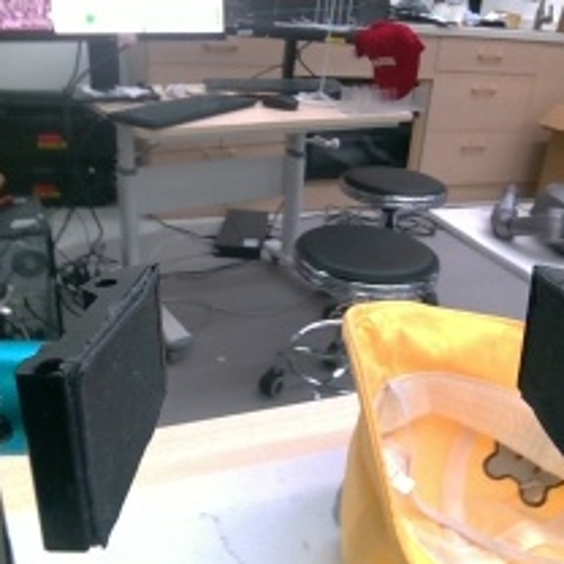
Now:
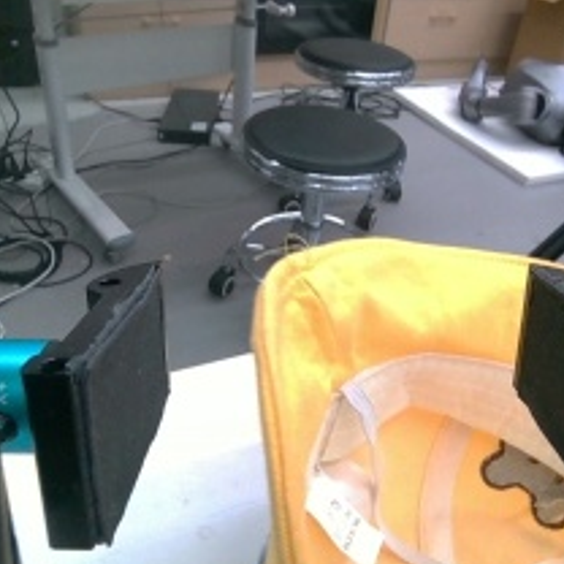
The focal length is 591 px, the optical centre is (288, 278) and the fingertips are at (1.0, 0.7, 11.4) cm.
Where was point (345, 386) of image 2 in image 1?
[390, 381]
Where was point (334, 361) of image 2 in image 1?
[383, 365]
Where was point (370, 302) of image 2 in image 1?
[403, 333]
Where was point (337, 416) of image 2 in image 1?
[385, 400]
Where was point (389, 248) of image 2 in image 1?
[415, 307]
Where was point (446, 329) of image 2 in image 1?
[451, 356]
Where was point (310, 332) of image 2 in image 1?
[370, 345]
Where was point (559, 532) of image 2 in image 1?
[539, 509]
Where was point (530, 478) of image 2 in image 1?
[517, 470]
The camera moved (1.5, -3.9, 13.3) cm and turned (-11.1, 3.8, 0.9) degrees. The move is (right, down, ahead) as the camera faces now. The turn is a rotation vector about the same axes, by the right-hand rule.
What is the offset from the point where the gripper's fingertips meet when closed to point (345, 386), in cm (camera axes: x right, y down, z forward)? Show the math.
Match in image 1: (390, 381)
Lens distortion: small
With the camera's turn undone = (390, 381) rotated by (11.1, -3.8, -0.9) degrees = (349, 264)
Shift in y = 264 - 386 = -122 px
Pixels from centre = 264 - 278 = -14 px
Depth = (focal length * move down - pixels from centre * move ahead) / shift = (591 * (-3.9) - (-14) * 13.3) / (-122) = (-2304.9 - (-186.2)) / (-122) = -2118.7 / (-122) = 17.4 cm
Right of the camera = (x - centre x) * depth / focal length = (345 - 288) * 17.4 / 591 = 1.7 cm
Down from the camera = (y - centre y) * depth / focal length = (386 - 278) * 17.4 / 591 = 3.2 cm
Offset = (right, down, depth) - fingertips = (1.7, 3.2, 17.4) - (1.0, 0.7, 11.4) = (0.7, 2.5, 6.0) cm
Is that point where the fingertips would close? no
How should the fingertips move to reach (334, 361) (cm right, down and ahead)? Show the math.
Match in image 1: (383, 365)
Lens distortion: small
With the camera's turn undone = (383, 365) rotated by (11.1, -3.8, -0.9) degrees = (343, 248)
Shift in y = 248 - 361 = -113 px
Pixels from centre = 248 - 278 = -30 px
Depth = (focal length * move down - pixels from centre * move ahead) / shift = (591 * (-3.9) - (-30) * 13.3) / (-113) = (-2304.9 - (-399)) / (-113) = -1905.9 / (-113) = 16.9 cm
Right of the camera = (x - centre x) * depth / focal length = (334 - 288) * 16.9 / 591 = 1.3 cm
Down from the camera = (y - centre y) * depth / focal length = (361 - 278) * 16.9 / 591 = 2.4 cm
Offset = (right, down, depth) - fingertips = (1.3, 2.4, 16.9) - (1.0, 0.7, 11.4) = (0.3, 1.7, 5.5) cm
Is that point where the fingertips would close? no
